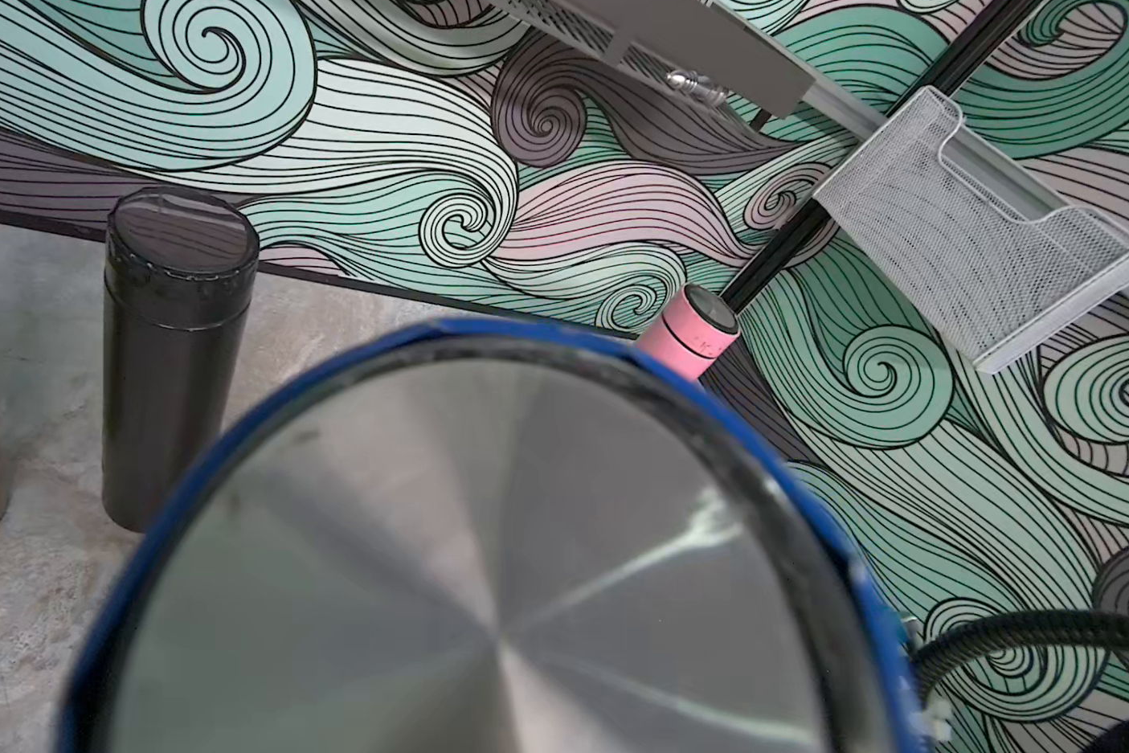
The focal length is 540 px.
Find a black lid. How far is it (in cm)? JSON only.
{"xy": [185, 246], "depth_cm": 24.6}
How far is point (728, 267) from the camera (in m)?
0.857
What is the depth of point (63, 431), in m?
0.387
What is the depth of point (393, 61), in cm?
51.2
